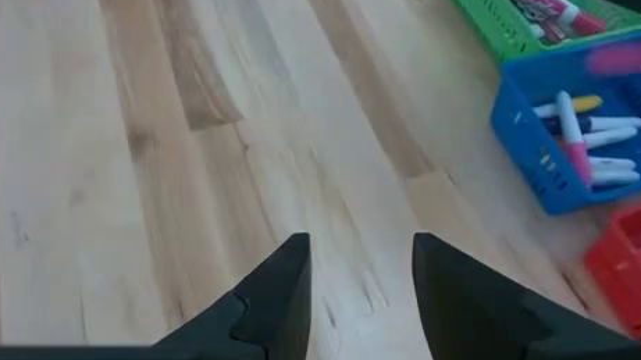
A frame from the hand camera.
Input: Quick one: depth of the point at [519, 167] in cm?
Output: 33.8 centimeters
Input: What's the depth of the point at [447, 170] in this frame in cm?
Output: 33.6 centimeters
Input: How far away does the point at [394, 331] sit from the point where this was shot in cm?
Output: 27.8 centimeters
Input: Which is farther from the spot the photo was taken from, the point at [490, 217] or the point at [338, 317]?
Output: the point at [490, 217]
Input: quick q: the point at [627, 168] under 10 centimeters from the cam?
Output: no
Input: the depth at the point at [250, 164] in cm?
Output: 32.1 centimeters
